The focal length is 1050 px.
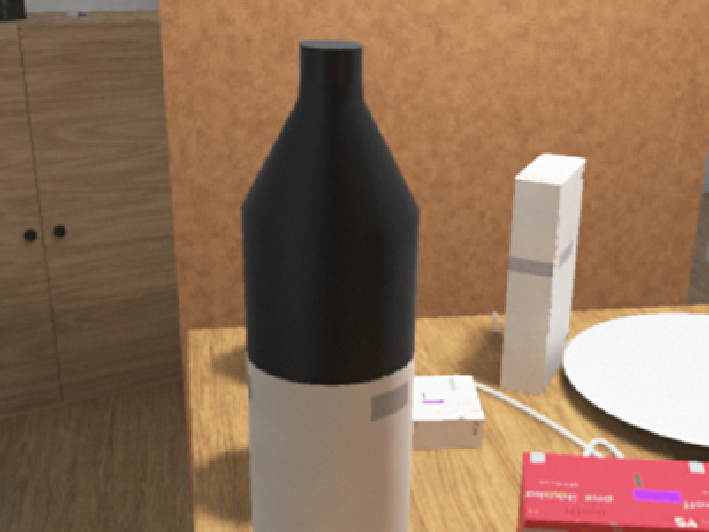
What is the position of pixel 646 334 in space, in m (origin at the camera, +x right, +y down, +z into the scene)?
(0.268, 0.062, 0.944)

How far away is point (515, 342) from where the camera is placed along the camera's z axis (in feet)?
2.769

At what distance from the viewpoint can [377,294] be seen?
507mm

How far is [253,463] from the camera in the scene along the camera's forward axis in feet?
1.842

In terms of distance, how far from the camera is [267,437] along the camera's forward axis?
540 millimetres

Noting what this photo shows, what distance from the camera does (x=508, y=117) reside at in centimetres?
127.1

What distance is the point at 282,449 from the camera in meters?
0.536

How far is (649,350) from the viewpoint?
924 millimetres

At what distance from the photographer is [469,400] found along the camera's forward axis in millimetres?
785

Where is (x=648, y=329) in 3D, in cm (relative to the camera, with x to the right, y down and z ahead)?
(27.1, 5.8, 95.1)

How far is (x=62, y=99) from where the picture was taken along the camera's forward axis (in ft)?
7.477
